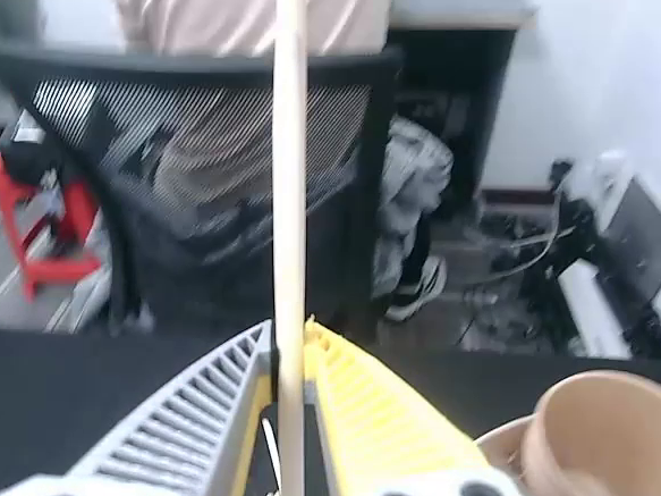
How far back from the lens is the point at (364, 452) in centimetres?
~9.0 cm
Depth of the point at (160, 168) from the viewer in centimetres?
~63.4 cm
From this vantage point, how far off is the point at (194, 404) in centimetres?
~9.7 cm
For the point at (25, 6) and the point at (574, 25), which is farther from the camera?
The point at (25, 6)
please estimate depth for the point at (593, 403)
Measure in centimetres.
~27.4 cm
